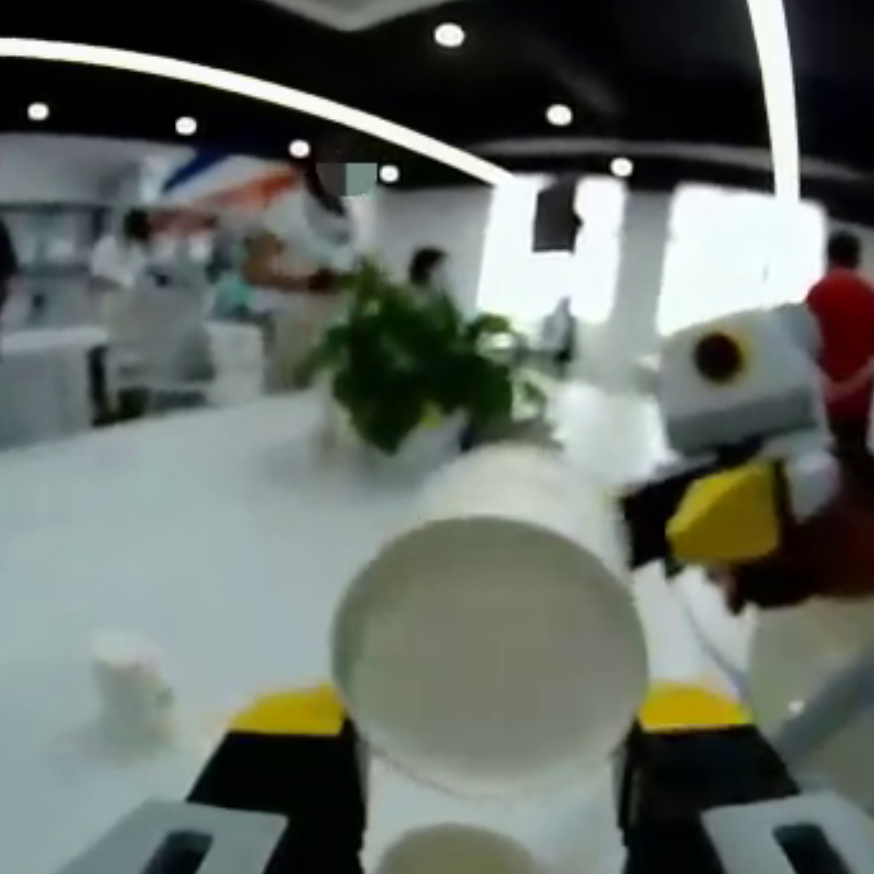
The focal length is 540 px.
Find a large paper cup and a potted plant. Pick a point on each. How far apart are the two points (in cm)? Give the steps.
Large paper cup: pixel (498, 717), depth ≈ 8.5 cm
Potted plant: pixel (411, 363), depth ≈ 77.2 cm
Offset in the image plane ≈ 20.0 cm
Depth offset = 77.2 − 8.5 = 68.7 cm
Total distance = √(offset in the image plane² + depth offset²) = √(20.0² + 68.7²) = 71.6 cm
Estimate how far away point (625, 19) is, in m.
2.456
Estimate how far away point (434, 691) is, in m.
0.086
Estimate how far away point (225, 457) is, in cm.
91.6
